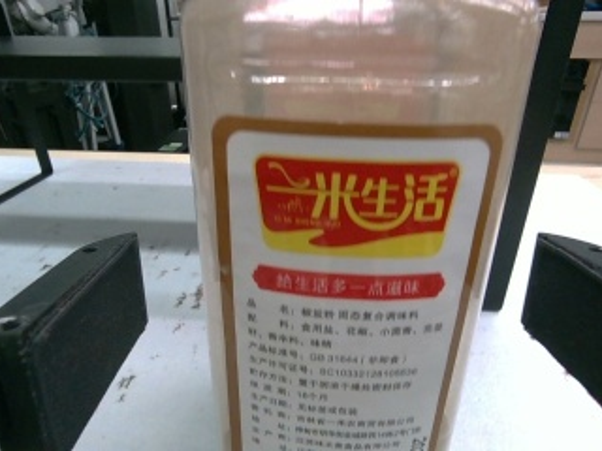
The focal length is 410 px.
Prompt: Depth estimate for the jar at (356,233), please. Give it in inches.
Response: 3.2

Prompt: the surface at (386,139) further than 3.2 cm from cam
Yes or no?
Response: Yes.

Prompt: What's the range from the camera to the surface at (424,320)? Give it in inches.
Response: 3.6

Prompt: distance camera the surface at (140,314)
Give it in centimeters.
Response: 9.1

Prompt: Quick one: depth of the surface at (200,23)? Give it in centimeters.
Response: 7.8

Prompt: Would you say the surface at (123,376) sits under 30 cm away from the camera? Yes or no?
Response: Yes.

